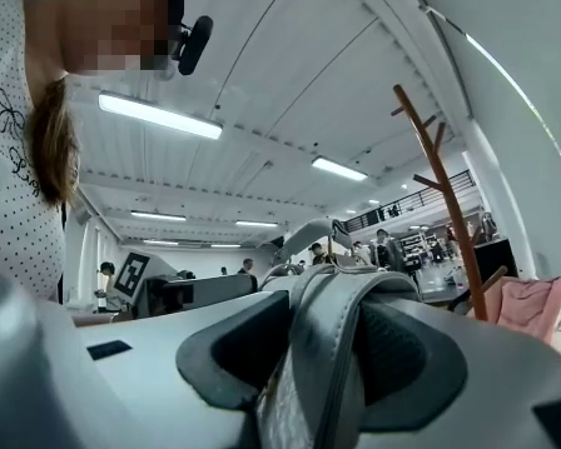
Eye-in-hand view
[request] If you measured from the camera, would point (237,179) or point (387,275) be closer?
[reply] Point (387,275) is closer to the camera.
[request] What's the distance to point (427,69) from the camera position?
[reply] The camera is 3.5ft from point (427,69).
[request] How far away does point (328,124) sit from the point where this was shot?
[reply] Point (328,124) sits about 6.8ft away.
[request] Need depth of point (149,196) from the camera.
[reply] Looks like 11.2ft.
[request] Could you check if point (272,146) is closer to the camera than 4ft?
[reply] no
[request] How far does the camera sit from point (306,26)?
[reply] Close to 3.2ft.
